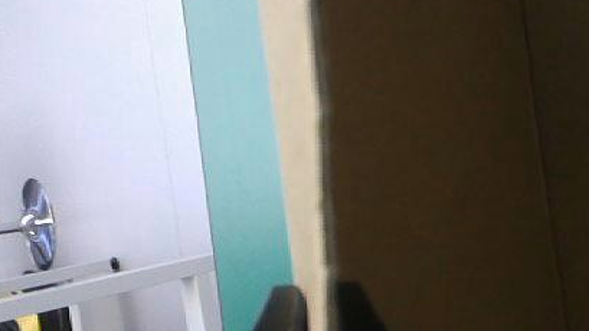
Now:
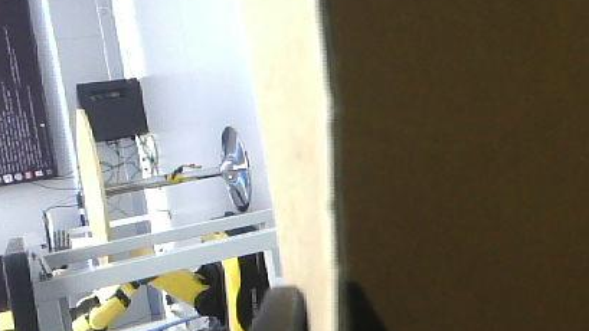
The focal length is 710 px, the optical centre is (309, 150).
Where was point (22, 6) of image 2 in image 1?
out of view
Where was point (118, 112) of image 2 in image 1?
out of view
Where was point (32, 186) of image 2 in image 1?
out of view
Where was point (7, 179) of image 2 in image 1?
out of view
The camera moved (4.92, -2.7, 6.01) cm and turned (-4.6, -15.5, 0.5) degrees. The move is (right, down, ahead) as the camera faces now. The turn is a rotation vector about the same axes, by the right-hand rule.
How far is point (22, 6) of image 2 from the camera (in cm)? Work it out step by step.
Same point in image 1: out of view, so can't triangulate
Depth ≈ 559.2 cm
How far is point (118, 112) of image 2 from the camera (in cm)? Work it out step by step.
Same point in image 1: out of view, so can't triangulate
Depth ≈ 535.4 cm
